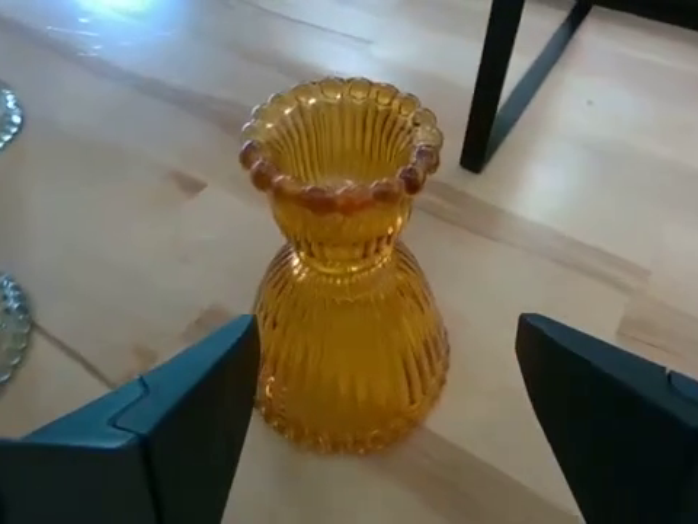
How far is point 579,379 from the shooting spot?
8.3 centimetres

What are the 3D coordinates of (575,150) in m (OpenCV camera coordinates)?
(0.108, -0.053, 0.224)

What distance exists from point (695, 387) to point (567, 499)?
7.9 centimetres

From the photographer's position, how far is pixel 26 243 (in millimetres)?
194

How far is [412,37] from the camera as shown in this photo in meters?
0.291

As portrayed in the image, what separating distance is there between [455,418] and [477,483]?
0.064 feet

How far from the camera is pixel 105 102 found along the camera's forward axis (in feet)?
0.832

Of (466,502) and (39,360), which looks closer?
(466,502)

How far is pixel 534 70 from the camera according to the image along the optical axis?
0.266m

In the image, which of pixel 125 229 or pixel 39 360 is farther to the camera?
pixel 125 229

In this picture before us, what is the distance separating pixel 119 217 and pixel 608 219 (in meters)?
0.207

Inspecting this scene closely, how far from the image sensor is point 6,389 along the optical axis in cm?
15.5

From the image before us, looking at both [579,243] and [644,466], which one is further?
[579,243]

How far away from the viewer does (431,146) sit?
99mm

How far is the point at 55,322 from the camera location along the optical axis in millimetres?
171

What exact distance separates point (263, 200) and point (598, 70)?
207mm

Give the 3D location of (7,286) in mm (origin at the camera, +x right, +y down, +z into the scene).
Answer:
(-130, 9, 180)

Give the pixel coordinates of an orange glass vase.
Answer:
[345, 262]
